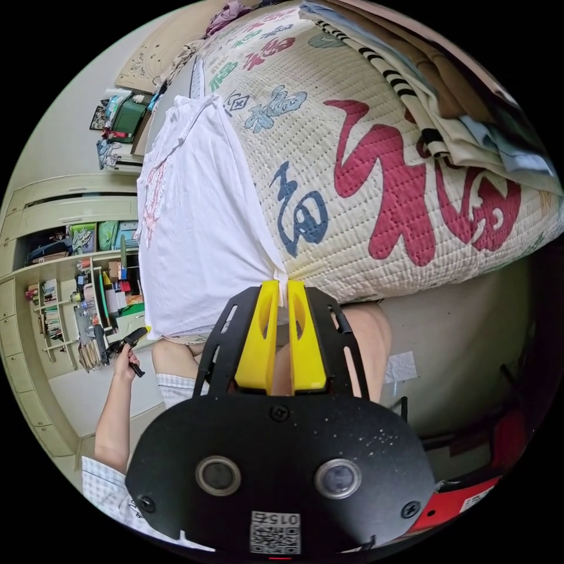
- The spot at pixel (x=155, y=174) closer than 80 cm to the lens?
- yep
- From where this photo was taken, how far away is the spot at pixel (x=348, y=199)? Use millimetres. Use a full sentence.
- The distance between the lens and the spot at pixel (x=348, y=199) is 136 mm.
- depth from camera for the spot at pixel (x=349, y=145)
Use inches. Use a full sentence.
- Looking through the camera, the spot at pixel (x=349, y=145) is about 4.6 in away.
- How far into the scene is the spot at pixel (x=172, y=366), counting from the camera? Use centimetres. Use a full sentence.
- From the viewpoint of this photo, the spot at pixel (x=172, y=366) is 55.3 cm away.
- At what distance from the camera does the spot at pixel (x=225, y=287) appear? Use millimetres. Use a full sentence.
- The camera sees the spot at pixel (x=225, y=287) at a depth of 246 mm.
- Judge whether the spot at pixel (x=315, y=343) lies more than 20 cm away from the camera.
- nope
